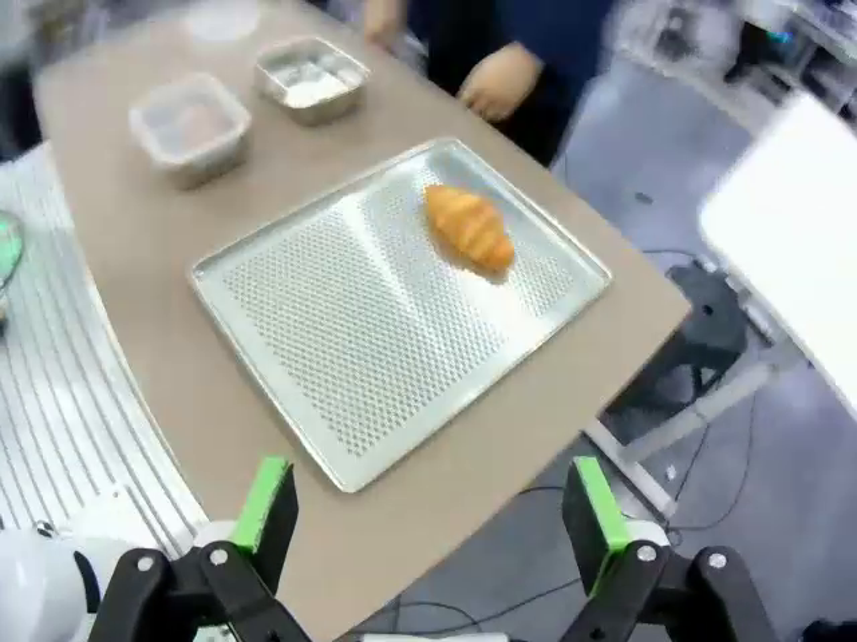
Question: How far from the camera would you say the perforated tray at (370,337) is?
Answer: 50.0 centimeters.

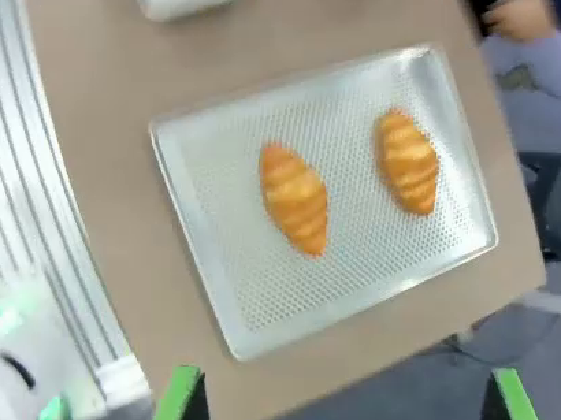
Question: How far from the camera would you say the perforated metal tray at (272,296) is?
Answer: 60.7 centimeters.

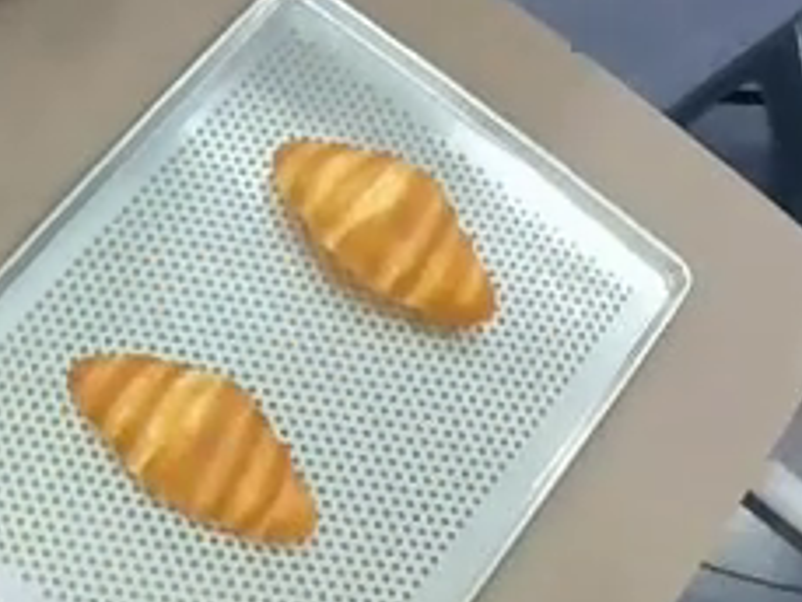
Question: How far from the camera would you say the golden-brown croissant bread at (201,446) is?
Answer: 62.3 centimeters.

